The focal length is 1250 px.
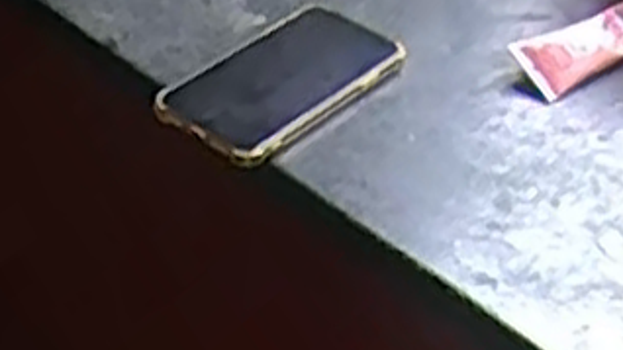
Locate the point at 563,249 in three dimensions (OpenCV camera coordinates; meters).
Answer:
(0.130, 0.039, 0.651)

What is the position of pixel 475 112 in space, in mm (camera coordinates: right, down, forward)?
(94, -36, 733)

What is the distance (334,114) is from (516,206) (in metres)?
0.118

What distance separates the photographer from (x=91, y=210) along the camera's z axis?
1.550 m

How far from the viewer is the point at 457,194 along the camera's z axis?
67.4 cm

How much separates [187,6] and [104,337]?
2.674 feet

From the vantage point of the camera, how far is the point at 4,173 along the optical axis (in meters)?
1.502

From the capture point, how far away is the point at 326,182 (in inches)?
26.66

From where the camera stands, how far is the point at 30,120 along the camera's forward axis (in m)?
1.507

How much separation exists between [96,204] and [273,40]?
0.834 metres

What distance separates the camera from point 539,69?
758 mm

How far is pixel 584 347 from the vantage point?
1.973 feet

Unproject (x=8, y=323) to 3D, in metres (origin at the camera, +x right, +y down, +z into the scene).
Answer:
(-0.368, 0.181, 1.492)

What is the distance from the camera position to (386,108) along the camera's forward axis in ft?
2.408

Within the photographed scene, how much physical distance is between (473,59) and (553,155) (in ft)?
0.314

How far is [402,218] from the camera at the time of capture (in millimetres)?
655

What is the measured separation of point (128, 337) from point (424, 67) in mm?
870
